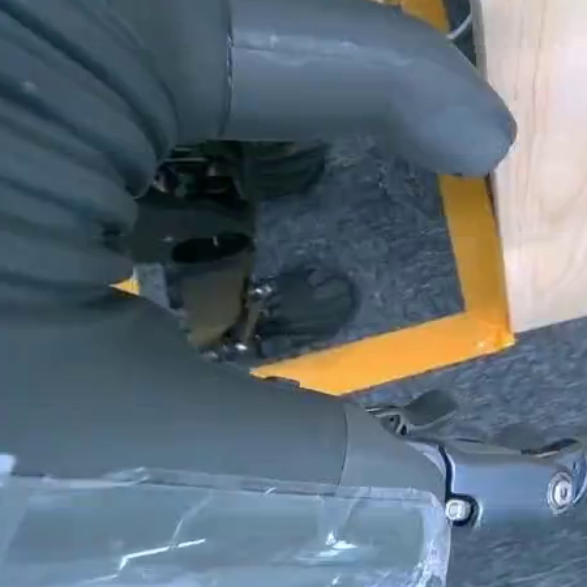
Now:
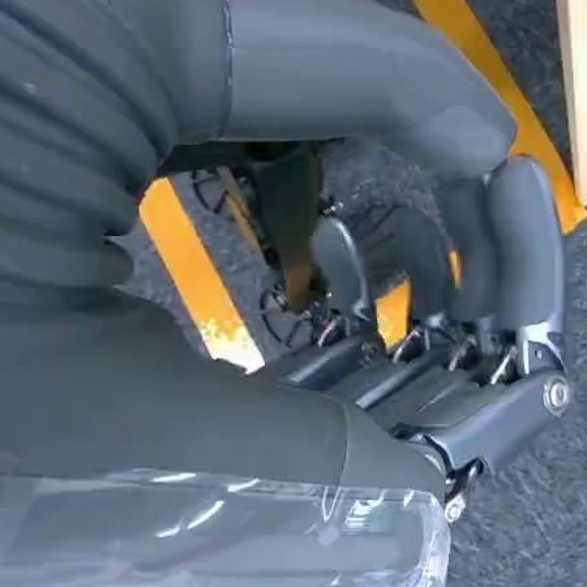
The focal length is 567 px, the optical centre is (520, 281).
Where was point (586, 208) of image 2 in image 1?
[515, 335]
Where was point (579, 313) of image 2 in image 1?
[476, 434]
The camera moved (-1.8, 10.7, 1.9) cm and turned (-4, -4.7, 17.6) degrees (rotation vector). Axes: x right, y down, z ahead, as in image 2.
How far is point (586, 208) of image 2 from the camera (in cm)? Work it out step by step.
Match in image 1: (515, 335)
Lens distortion: small
With the camera's turn undone = (515, 335) rotated by (4, 4.7, -17.6) degrees = (571, 288)
Shift in y = 288 - 208 = 80 px
Pixels from centre = 288 - 281 = 7 px
Depth = (focal length * move down - pixels from centre * move ahead) / shift = (567 * 10.7 - 7 * 1.9) / 80 = (6066.9 - 13.3) / 80 = 6053.6 / 80 = 75.7 cm
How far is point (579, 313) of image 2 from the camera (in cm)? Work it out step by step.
Match in image 1: (476, 434)
Lens distortion: small
With the camera's turn undone = (476, 434) rotated by (4, 4.7, -17.6) degrees = (564, 392)
Shift in y = 392 - 313 = 79 px
Pixels from centre = 392 - 281 = 111 px
Depth = (focal length * move down - pixels from centre * move ahead) / shift = (567 * 10.7 - 111 * 1.9) / 79 = (6066.9 - 210.9) / 79 = 5856 / 79 = 74.1 cm
